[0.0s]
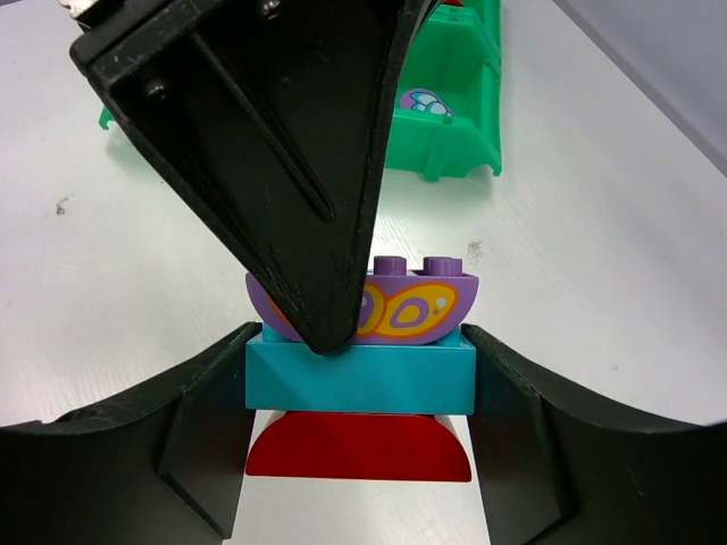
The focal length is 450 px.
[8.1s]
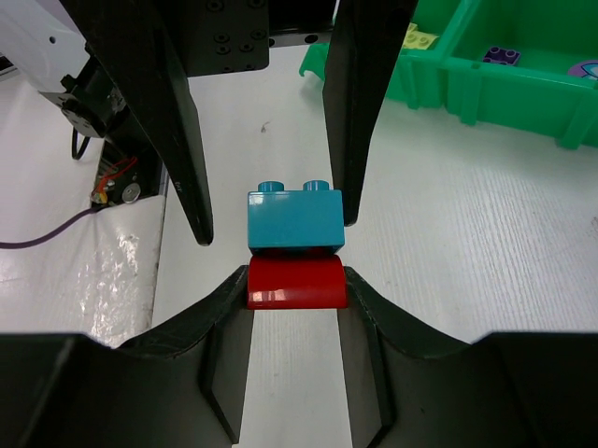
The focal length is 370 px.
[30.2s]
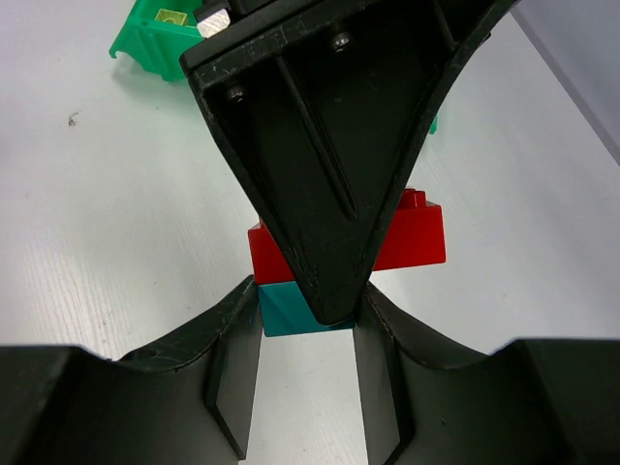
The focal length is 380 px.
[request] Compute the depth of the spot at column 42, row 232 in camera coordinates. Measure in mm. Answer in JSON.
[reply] {"result_mm": 351}
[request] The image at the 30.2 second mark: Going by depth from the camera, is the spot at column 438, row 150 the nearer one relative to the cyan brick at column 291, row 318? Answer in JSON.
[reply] {"result": false}
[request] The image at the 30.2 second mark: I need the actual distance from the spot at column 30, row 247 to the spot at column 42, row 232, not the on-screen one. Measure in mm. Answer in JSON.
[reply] {"result_mm": 17}
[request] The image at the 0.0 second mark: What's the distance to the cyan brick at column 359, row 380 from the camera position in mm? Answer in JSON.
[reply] {"result_mm": 121}
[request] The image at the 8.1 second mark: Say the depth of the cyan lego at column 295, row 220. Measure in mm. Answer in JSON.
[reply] {"result_mm": 119}
